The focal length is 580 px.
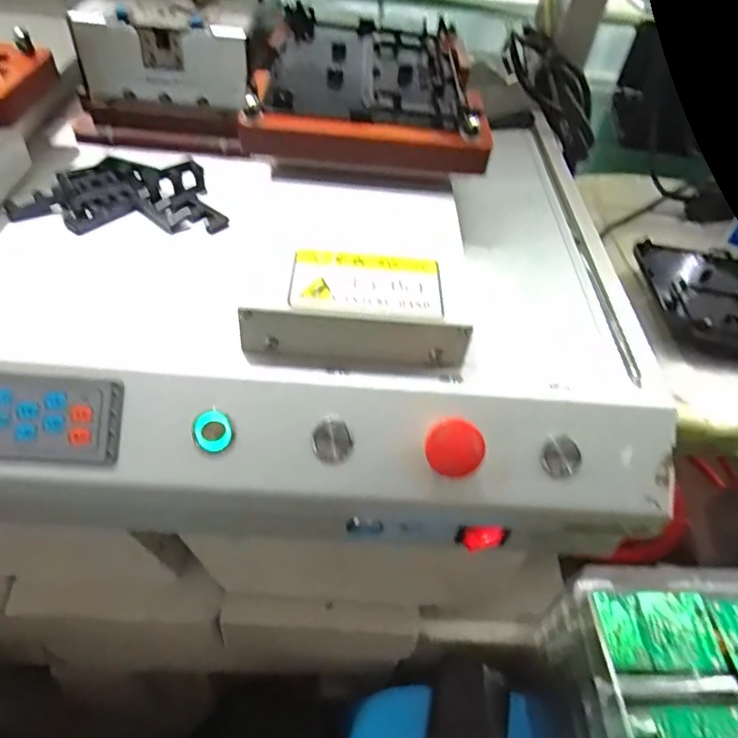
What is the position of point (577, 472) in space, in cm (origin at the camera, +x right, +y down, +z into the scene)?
(11.0, 5.5, 30.5)

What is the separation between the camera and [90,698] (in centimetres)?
81.0

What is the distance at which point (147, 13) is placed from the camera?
40.5 cm

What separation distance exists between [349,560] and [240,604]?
4.61 inches

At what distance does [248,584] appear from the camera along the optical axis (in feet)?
1.781

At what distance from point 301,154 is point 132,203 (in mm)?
118

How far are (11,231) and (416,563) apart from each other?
16.81 inches

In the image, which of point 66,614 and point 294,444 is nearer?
point 294,444

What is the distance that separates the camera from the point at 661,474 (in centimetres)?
30.4

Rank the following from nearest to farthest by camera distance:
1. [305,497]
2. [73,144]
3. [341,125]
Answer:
[305,497] → [341,125] → [73,144]

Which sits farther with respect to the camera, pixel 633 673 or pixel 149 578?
pixel 149 578

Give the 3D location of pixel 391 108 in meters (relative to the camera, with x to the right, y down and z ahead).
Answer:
(0.015, -0.172, 0.381)

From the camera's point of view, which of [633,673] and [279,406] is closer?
[279,406]

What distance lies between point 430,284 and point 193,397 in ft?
0.450

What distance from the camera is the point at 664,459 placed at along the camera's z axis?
303mm

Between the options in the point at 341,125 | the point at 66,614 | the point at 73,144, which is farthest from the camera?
the point at 66,614

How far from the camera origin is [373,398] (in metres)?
0.298

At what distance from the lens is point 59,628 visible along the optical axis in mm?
554

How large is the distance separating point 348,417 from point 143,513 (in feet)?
0.439

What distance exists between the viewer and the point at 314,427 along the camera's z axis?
29.4 cm

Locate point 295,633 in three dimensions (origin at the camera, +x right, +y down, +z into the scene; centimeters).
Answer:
(-7.2, 25.9, 56.4)

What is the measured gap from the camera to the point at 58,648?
22.93 inches

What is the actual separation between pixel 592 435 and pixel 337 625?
0.363 metres
